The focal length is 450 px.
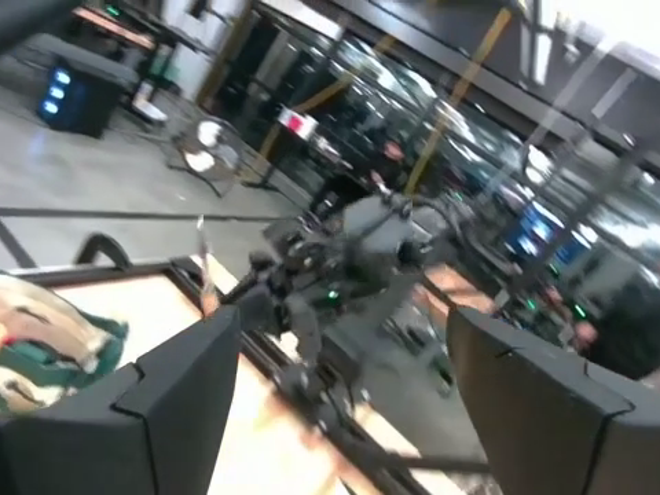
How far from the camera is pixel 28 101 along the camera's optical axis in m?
3.316

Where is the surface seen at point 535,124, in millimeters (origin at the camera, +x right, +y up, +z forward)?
(1682, 1009, 3749)

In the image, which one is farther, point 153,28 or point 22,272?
point 153,28

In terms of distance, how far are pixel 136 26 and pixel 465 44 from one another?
2798 mm

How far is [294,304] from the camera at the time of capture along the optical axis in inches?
18.22

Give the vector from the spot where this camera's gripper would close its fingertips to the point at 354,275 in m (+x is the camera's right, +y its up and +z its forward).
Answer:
(0.020, -0.009, 0.358)

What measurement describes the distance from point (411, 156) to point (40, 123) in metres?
3.046

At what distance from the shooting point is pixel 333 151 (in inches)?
173.29

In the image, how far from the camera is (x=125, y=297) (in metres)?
0.759

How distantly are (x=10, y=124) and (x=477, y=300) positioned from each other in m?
3.152

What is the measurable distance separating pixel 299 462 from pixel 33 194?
2419 mm

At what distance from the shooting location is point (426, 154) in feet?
13.437

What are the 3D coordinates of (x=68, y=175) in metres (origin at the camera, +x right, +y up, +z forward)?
(-1.698, 0.467, 2.784)

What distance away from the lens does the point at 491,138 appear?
152.65 inches

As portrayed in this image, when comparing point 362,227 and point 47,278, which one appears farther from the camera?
point 47,278

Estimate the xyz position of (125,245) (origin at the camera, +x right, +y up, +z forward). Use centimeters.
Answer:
(-119.3, 1.1, 253.2)

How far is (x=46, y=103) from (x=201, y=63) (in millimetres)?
1908

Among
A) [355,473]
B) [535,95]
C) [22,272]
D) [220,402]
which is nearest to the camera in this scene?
[220,402]

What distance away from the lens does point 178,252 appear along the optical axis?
9.296 ft

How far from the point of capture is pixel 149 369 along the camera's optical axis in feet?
0.229

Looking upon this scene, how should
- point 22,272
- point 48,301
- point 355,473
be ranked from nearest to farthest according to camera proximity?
1. point 48,301
2. point 22,272
3. point 355,473

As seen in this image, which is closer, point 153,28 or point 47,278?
point 47,278

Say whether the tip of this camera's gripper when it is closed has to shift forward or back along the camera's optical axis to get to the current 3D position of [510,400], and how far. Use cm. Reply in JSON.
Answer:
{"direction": "back", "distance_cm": 2.9}

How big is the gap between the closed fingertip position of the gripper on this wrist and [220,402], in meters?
0.036

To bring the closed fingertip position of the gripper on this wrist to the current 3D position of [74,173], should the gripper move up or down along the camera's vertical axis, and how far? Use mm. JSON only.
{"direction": "up", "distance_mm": 509}

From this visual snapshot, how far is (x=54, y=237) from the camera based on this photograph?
7.219ft

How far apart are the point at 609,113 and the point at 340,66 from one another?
233.9 centimetres
